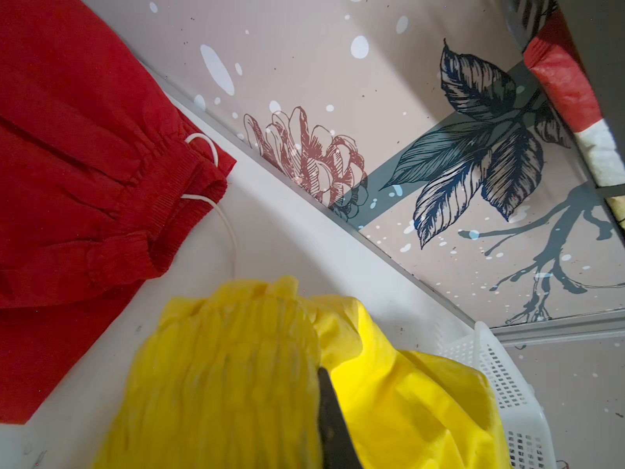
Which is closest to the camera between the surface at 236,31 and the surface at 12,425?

surface at 12,425

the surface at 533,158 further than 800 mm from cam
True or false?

false

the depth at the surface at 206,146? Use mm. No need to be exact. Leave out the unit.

340

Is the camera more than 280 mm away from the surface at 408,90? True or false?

true

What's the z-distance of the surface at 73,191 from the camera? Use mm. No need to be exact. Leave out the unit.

218

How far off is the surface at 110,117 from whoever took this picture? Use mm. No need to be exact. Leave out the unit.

254

